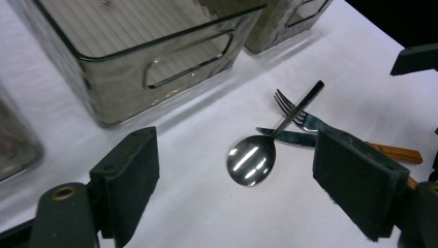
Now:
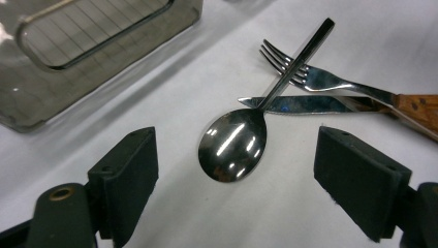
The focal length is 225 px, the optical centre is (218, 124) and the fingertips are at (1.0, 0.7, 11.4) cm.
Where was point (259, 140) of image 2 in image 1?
[269, 159]
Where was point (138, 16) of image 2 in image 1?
[201, 60]
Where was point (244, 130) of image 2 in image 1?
[259, 151]
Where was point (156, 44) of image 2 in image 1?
[202, 79]
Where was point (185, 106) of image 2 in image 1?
[219, 127]
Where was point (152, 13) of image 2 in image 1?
[210, 59]
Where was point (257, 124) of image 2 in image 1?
[270, 147]
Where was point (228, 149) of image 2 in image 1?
[247, 163]
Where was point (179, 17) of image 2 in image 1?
[222, 63]
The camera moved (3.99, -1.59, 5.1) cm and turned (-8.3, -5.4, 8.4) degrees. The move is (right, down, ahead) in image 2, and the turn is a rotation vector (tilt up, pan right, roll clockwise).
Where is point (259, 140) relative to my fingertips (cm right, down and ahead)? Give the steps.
In image 1: (269, 159)
Lens distortion: small
Without the rotation = (269, 159) rotated by (8.3, 5.4, -8.4) degrees = (293, 117)
Disparity in x = 293 - 259 = 34 px
Pixels from centre = 293 - 218 = 75 px
Depth = (focal length × move right - pixels from centre × move ahead) / disparity = (225 × 3.99 - 75 × 5.1) / 34 = (897.75 - 382.5) / 34 = 515.25 / 34 = 15.2 cm
Right of the camera = (x - centre x) × depth / focal length = (259 - 218) × 15.2 / 225 = 2.8 cm
Down from the camera = (y - centre y) × depth / focal length = (140 - 124) × 15.2 / 225 = 1.1 cm
From the fingertips = (right, down, depth) - fingertips = (2.8, 1.1, 15.2) - (1.0, 0.7, 11.4) = (1.8, 0.4, 3.8) cm
Would closing now pinch that exact spot? no
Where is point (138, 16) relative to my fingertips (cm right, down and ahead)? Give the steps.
In image 1: (201, 60)
Lens distortion: small
Without the rotation = (201, 60) rotated by (8.3, 5.4, -8.4) degrees = (210, 25)
Disparity in x = 210 - 138 = 72 px
Pixels from centre = 210 - 218 = -8 px
Depth = (focal length × move right - pixels from centre × move ahead) / disparity = (225 × 3.99 - (-8) × 5.1) / 72 = (897.75 - (-40.8)) / 72 = 938.55 / 72 = 13.0 cm
Right of the camera = (x - centre x) × depth / focal length = (138 - 218) × 13.0 / 225 = -4.6 cm
Down from the camera = (y - centre y) × depth / focal length = (16 - 124) × 13.0 / 225 = -6.2 cm
From the fingertips = (right, down, depth) - fingertips = (-4.6, -6.2, 13.0) - (1.0, 0.7, 11.4) = (-5.6, -6.9, 1.6) cm
Would closing now pinch that exact spot? no
